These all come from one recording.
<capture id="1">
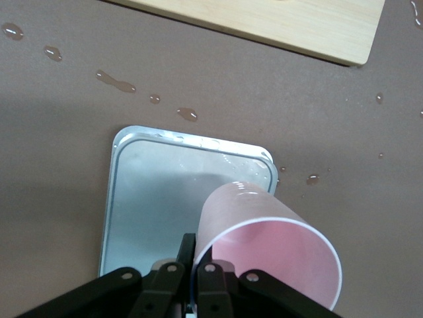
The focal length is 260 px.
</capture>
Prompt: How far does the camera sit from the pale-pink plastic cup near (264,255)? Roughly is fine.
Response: 0.20 metres

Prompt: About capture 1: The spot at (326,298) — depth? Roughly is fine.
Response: 0.14 metres

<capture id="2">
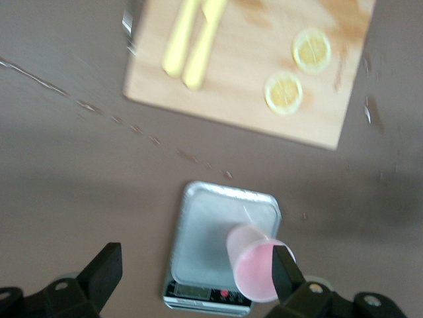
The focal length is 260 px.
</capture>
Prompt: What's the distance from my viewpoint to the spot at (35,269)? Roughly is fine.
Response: 0.38 metres

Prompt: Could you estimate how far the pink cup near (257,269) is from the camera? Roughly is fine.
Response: 0.28 metres

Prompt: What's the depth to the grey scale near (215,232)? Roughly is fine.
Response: 0.37 metres

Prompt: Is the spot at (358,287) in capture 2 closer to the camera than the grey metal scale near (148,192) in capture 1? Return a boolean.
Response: false

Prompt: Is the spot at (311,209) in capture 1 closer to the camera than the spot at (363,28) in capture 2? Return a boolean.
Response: true

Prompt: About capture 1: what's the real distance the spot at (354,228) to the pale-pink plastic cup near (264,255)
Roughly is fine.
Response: 0.16 metres

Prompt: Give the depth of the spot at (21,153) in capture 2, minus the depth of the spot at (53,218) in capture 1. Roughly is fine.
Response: 0.12 metres

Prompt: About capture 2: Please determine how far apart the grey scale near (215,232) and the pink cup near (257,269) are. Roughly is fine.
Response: 0.11 metres

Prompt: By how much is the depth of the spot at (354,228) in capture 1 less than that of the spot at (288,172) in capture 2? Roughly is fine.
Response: 0.11 metres

